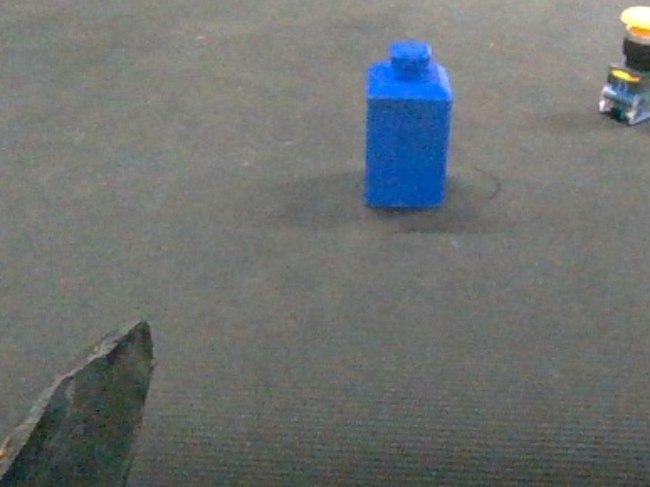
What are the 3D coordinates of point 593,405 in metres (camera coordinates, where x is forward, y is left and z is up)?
(0.281, -0.113, -0.068)

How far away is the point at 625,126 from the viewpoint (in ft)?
1.60

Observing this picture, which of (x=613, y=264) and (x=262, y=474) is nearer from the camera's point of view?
(x=262, y=474)

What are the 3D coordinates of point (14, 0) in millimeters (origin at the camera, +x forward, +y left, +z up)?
(792, 357, 281)

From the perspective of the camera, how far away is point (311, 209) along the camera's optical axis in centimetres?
40.1

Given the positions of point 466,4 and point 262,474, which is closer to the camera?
point 262,474

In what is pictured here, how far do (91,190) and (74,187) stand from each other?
13mm

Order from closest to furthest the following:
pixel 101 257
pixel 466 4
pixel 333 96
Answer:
pixel 101 257 → pixel 333 96 → pixel 466 4

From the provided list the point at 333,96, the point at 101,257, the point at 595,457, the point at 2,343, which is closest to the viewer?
the point at 595,457

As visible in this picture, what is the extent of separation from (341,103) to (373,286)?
233 millimetres

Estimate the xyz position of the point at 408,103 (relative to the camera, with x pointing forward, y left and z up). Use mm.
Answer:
(360, -45, 76)

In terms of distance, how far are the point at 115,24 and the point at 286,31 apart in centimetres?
18.2

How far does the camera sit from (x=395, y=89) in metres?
0.36

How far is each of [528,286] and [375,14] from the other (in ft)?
1.63

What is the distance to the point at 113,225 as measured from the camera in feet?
1.28

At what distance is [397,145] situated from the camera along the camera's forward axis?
1.232 feet

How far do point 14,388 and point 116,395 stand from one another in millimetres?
227

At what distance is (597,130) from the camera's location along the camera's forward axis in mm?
483

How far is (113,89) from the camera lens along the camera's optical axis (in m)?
0.56

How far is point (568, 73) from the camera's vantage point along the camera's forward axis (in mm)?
584

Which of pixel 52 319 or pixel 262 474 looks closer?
pixel 262 474

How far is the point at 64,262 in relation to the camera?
36.3 centimetres

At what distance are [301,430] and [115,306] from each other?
4.51 inches
